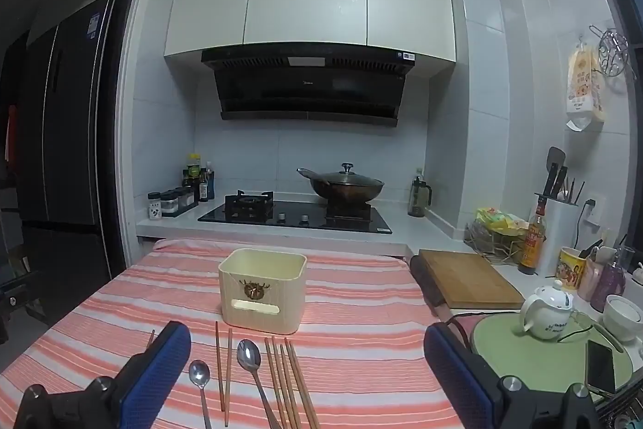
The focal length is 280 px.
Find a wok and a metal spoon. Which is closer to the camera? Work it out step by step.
Wok: at (340, 187), depth ≈ 105.8 cm
Metal spoon: at (248, 354), depth ≈ 44.6 cm
Compare the depths: 44.6 < 105.8
Closer to the camera: metal spoon
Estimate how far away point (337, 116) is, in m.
1.30
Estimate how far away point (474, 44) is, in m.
0.74
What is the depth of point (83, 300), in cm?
106.7
